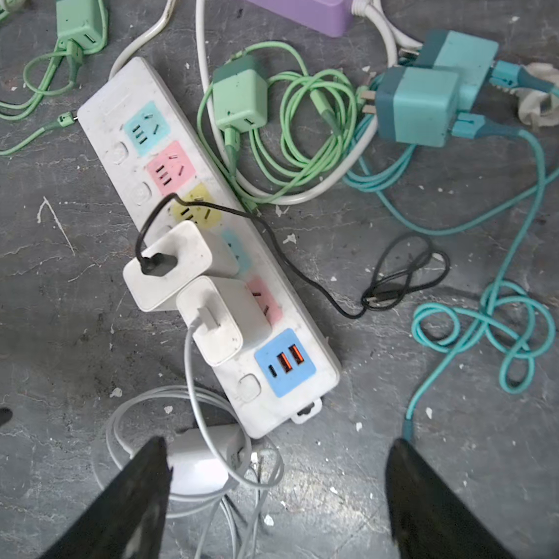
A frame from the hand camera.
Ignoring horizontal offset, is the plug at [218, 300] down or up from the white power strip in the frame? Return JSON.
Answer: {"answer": "down"}
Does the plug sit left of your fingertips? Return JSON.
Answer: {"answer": true}
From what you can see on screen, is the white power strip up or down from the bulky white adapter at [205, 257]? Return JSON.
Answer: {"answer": "up"}
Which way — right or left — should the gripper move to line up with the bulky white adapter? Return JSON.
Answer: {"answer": "left"}
